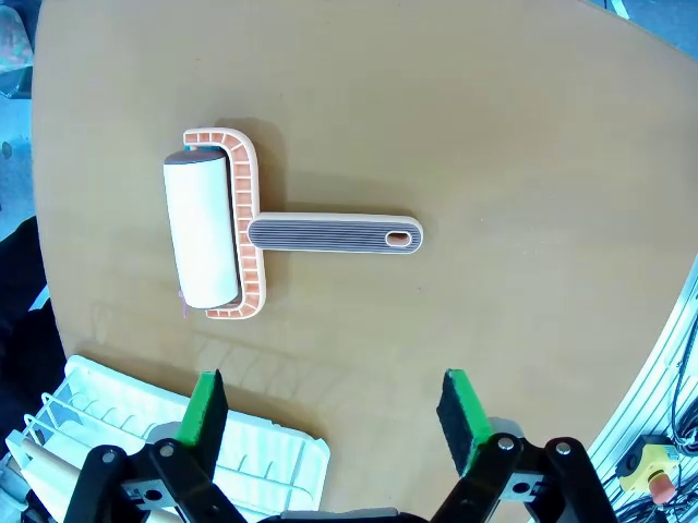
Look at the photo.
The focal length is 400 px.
Q: Let me know the depth of the point at (510,84). Report lengths in centimeters.
A: 21.7
Q: Are the camera and the point at (489,385) separated by more than 24 centimetres? True or false?
A: True.
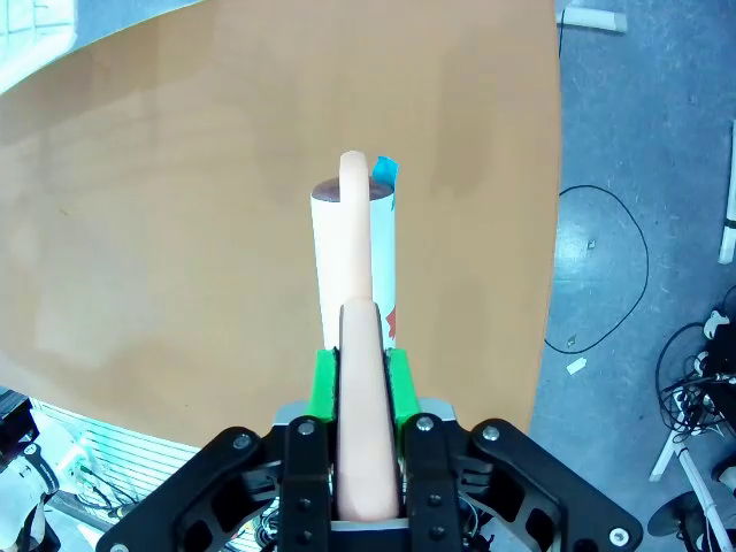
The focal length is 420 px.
Q: Let me know the depth of the point at (503,445). Report lengths in centimeters.
A: 10.2
Q: Are the camera and the point at (542,16) separated by more than 60 centimetres? True or false?
A: False.
